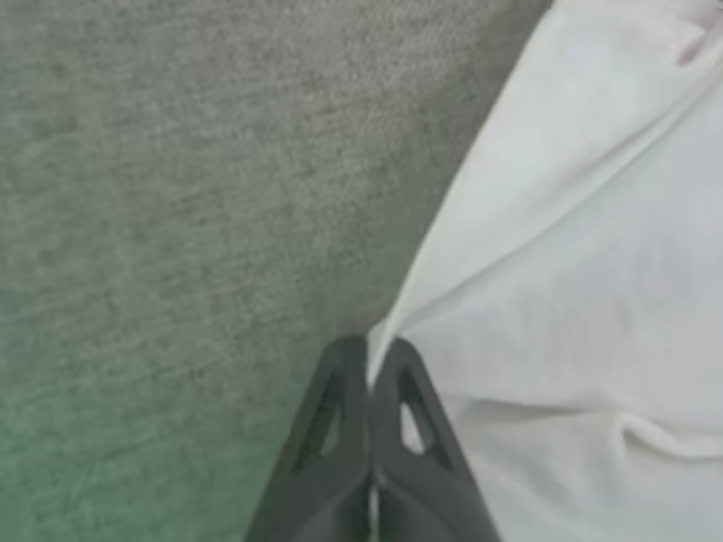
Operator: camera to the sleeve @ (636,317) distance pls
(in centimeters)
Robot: 10.6 centimeters
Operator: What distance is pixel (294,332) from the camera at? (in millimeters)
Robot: 104 millimeters
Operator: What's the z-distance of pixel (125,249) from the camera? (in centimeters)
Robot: 9.8 centimeters
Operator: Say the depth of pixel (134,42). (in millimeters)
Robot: 97 millimeters
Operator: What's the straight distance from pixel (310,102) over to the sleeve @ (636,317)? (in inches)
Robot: 2.2 inches
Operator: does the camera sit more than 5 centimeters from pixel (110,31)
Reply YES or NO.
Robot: YES
